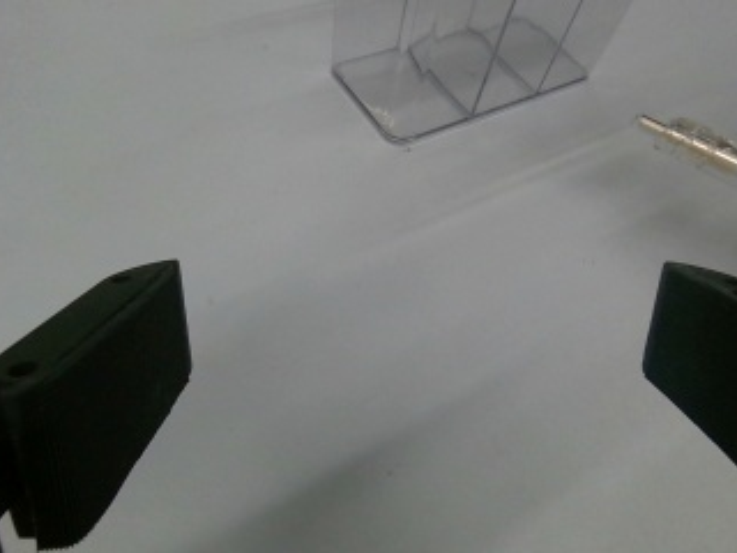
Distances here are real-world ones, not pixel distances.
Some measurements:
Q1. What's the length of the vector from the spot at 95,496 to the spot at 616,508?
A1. 6 inches

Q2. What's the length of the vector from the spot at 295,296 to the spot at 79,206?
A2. 3 inches

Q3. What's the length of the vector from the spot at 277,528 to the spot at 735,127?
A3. 11 inches

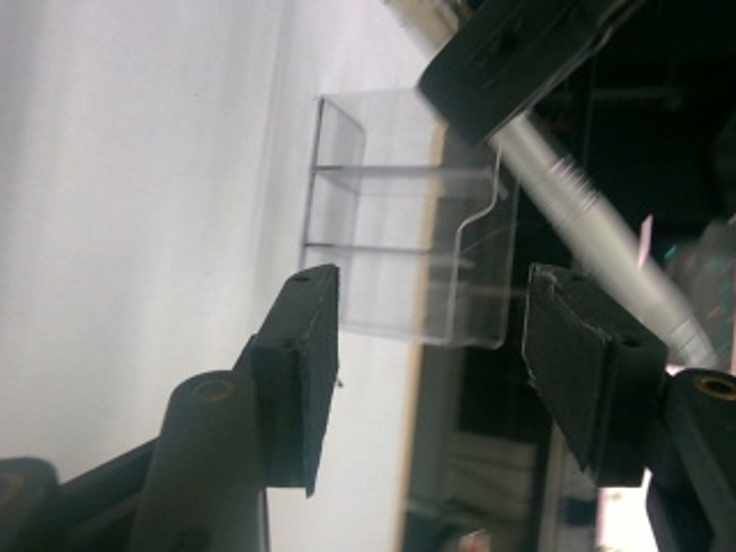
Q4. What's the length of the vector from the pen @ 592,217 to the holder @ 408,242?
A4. 4 inches

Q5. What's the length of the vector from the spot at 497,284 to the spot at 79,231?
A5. 8 inches

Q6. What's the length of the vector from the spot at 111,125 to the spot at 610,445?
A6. 6 inches

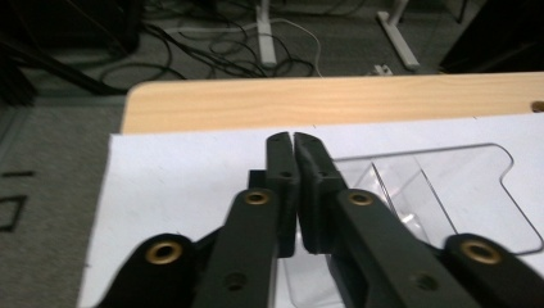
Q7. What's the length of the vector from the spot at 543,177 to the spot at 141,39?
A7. 61 inches

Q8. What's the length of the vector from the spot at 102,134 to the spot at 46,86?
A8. 15 inches

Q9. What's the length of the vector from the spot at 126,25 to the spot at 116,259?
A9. 54 inches

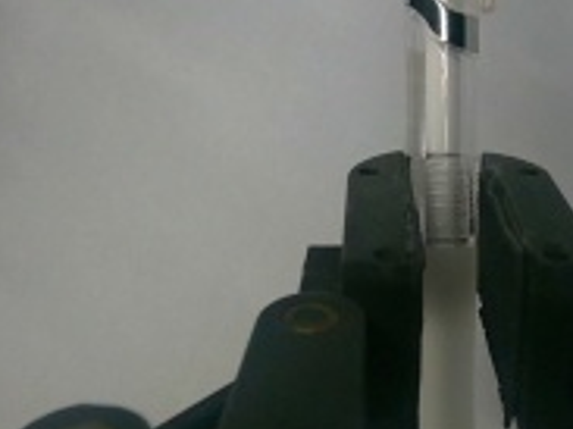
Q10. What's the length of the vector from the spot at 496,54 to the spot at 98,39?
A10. 5 inches

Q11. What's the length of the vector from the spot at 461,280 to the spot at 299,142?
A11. 3 inches

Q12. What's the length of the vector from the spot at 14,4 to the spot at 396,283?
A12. 7 inches

